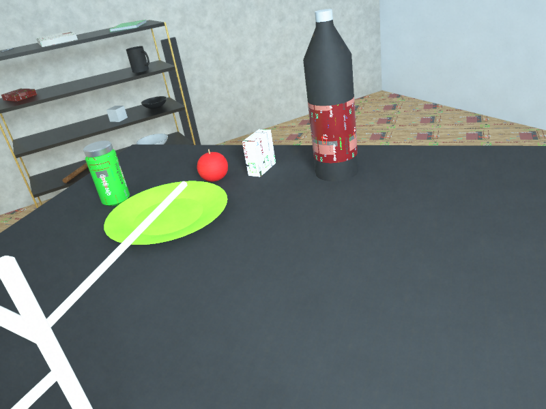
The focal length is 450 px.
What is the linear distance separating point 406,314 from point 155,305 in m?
0.34

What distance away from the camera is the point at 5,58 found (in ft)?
6.36

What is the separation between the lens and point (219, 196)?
2.892ft

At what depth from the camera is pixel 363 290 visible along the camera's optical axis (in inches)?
24.06

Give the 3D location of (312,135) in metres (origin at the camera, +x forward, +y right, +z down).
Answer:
(0.889, 0.077, -0.134)

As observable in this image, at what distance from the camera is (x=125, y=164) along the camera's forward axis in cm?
114.7

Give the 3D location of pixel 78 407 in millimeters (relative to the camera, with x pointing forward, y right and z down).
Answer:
(289, -124, 129)

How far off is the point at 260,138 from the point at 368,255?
38.4cm

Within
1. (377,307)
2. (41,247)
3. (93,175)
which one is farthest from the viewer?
(93,175)

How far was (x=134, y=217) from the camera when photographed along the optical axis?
2.887 feet

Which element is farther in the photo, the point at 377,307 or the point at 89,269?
the point at 89,269

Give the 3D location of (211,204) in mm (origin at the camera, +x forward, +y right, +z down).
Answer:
(867, -117, 1)

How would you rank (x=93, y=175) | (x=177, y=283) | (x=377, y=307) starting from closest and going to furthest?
(x=377, y=307)
(x=177, y=283)
(x=93, y=175)

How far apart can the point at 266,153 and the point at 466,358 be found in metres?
0.60

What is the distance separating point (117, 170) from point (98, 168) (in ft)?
0.13

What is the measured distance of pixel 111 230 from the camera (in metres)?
0.82

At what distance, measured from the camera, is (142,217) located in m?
0.88

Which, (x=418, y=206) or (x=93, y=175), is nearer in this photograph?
(x=418, y=206)

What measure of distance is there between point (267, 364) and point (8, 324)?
320mm

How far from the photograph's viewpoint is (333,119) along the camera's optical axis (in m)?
0.84

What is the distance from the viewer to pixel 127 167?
1128 millimetres

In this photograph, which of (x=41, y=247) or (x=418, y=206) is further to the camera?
(x=41, y=247)

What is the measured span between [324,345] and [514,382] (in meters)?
0.20
